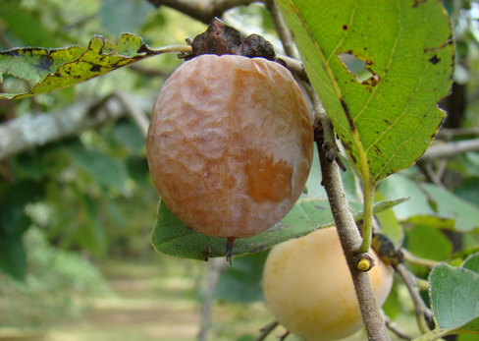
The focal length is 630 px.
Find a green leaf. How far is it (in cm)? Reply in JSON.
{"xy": [281, 232], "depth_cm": 14.4}
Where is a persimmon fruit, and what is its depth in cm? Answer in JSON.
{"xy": [229, 144], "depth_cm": 12.2}
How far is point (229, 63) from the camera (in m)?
0.13
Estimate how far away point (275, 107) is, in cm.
12.5
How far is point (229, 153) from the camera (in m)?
0.12
